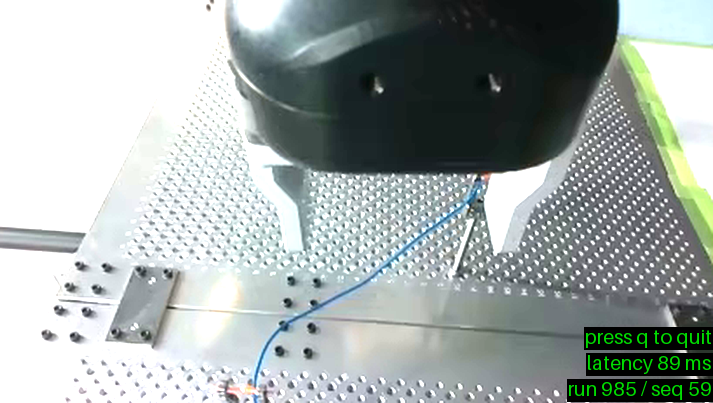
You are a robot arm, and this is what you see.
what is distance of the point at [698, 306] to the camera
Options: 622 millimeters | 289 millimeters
622 millimeters
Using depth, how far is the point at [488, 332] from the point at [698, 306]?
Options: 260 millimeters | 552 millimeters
260 millimeters
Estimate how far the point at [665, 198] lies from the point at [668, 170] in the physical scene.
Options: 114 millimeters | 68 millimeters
68 millimeters
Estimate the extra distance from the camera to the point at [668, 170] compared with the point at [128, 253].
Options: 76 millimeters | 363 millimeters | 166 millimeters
166 millimeters
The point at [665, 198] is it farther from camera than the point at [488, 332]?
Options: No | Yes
Yes
